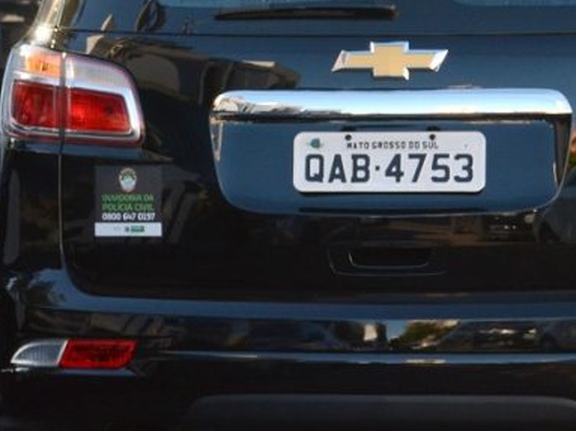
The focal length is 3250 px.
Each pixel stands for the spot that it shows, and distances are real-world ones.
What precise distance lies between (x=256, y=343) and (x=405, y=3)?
75 centimetres

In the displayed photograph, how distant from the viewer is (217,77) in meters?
6.51

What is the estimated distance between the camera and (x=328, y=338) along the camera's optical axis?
639 centimetres

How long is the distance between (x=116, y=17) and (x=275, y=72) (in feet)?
1.22

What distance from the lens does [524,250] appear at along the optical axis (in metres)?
6.39

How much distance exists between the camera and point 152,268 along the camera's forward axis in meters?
6.52

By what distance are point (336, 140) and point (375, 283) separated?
30 cm

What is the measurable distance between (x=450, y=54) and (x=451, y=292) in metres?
0.48

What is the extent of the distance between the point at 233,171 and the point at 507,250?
1.87ft

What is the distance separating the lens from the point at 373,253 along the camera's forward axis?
6431 millimetres

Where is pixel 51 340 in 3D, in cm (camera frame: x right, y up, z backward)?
(-47, -25, -656)

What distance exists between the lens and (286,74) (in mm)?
6481

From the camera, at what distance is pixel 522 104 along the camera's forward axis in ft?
21.0

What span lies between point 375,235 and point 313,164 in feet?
0.63

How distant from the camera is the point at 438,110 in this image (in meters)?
6.42

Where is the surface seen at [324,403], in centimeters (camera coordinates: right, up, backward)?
(7, -37, -638)

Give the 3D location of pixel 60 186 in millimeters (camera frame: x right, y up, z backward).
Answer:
(-459, 58, -6584)

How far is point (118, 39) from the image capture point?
660 cm
